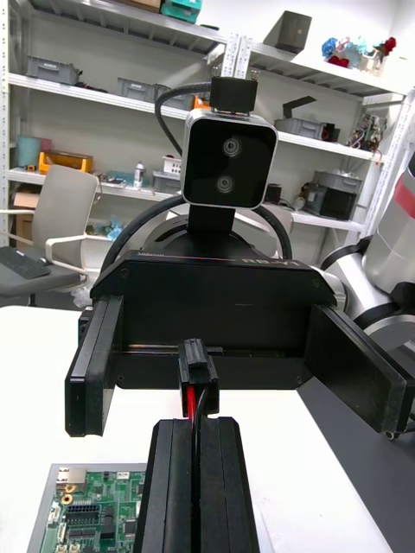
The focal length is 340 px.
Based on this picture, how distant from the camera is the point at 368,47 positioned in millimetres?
2709

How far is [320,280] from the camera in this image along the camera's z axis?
0.506 ft

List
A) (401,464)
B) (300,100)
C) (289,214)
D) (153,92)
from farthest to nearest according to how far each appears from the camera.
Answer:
(300,100) > (153,92) > (289,214) > (401,464)

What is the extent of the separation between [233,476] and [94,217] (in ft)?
9.15

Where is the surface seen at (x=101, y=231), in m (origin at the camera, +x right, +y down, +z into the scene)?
(-0.797, -0.342, 2.626)

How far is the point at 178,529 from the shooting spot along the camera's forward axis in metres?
0.07

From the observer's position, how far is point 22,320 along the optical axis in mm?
839

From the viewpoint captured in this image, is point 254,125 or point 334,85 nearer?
point 254,125

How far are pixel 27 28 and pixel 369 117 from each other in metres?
2.64

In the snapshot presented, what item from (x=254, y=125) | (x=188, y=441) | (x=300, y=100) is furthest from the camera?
(x=300, y=100)

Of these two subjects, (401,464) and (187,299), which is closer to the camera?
(187,299)

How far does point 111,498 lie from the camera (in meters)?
0.32

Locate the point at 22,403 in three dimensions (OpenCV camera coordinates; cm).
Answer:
(-32.1, 22.6, 59.2)

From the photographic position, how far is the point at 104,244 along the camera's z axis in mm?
2523

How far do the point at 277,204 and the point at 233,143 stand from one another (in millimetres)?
3060

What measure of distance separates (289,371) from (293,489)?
489mm

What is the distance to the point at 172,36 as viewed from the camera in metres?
2.21

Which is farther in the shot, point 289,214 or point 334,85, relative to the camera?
point 334,85

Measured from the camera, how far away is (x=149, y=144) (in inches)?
104.05

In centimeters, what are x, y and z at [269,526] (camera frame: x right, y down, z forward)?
(9.1, 35.6, 47.4)

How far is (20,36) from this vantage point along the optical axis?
2119 millimetres

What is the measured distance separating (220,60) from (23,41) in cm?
128.6

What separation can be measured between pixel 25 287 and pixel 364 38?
3062 mm
